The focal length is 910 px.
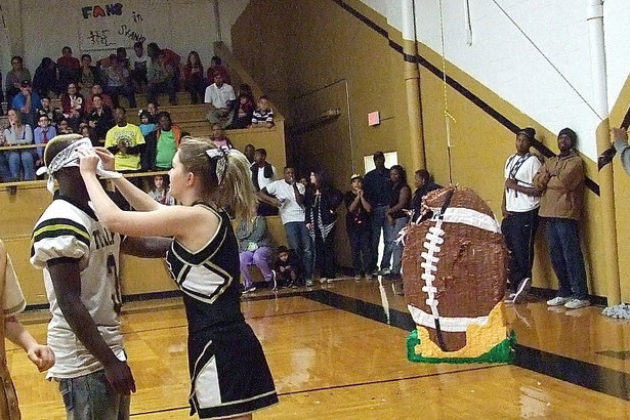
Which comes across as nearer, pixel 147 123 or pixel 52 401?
pixel 52 401

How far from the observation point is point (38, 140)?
43.9 ft

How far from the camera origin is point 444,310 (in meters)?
5.62

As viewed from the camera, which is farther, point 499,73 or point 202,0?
point 202,0

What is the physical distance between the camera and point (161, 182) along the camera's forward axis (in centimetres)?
1172

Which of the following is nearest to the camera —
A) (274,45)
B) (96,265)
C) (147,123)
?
(96,265)

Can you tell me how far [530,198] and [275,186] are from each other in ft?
13.8

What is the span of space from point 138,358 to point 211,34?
11620mm

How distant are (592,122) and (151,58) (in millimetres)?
10231

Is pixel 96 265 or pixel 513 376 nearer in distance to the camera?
pixel 96 265

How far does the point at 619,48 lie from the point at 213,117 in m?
7.95

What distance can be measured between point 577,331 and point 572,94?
2550mm

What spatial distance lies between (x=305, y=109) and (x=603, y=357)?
34.5ft

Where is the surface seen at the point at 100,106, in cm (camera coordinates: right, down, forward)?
(-327, -159, 1387)

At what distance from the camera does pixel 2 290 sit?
8.60 ft

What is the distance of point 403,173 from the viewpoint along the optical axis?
1158 cm

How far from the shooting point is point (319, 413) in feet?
16.9

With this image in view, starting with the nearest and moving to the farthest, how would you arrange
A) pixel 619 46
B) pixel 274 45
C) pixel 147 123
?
pixel 619 46
pixel 147 123
pixel 274 45

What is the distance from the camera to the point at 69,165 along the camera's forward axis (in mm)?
2953

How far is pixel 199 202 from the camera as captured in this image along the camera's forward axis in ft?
9.29

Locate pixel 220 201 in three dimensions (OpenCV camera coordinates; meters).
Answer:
(-0.29, -0.03, 2.83)

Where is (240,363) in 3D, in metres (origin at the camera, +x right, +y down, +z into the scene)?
(-0.23, 0.46, 2.74)

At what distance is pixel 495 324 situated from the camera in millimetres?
5883
